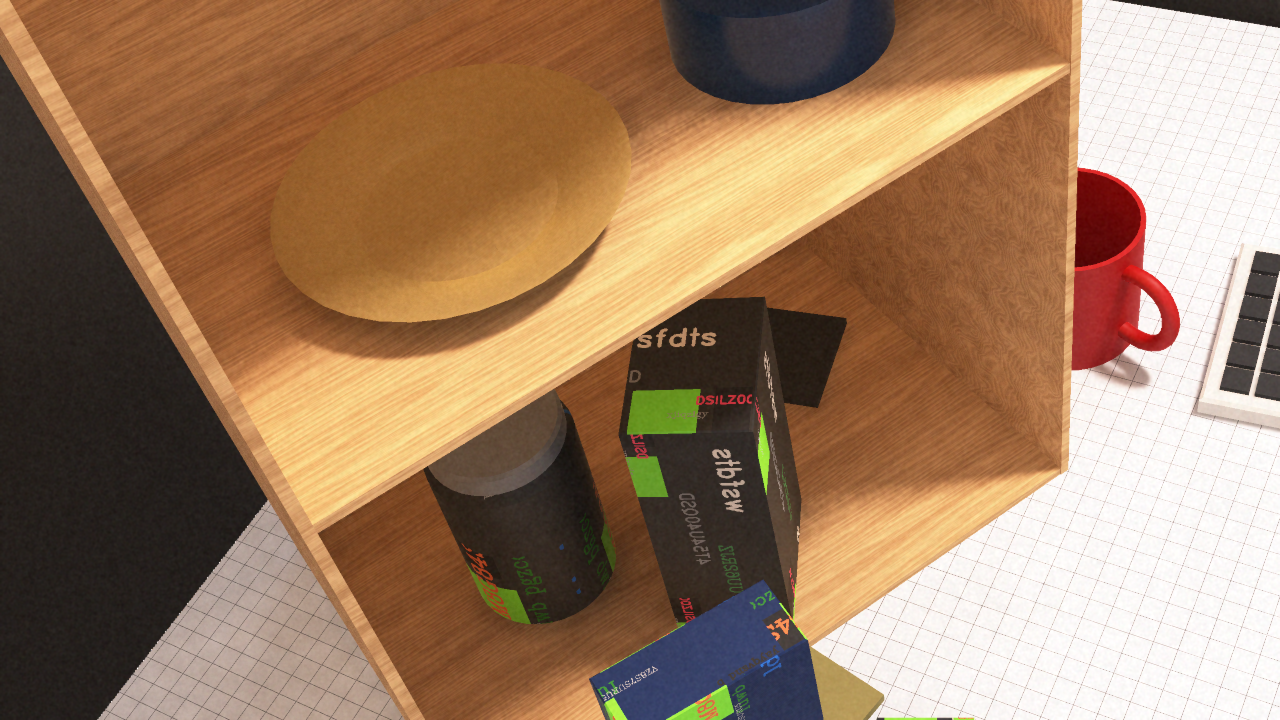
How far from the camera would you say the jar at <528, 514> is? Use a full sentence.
The depth of the jar at <528, 514> is 32.7 inches.

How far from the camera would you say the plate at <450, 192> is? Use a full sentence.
The depth of the plate at <450, 192> is 28.0 inches.

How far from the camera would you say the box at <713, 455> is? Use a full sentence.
The depth of the box at <713, 455> is 30.3 inches.

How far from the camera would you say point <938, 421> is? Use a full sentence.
The depth of point <938, 421> is 37.6 inches.

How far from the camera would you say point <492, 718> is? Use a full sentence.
The depth of point <492, 718> is 34.6 inches.

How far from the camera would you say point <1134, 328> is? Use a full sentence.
The depth of point <1134, 328> is 37.4 inches.

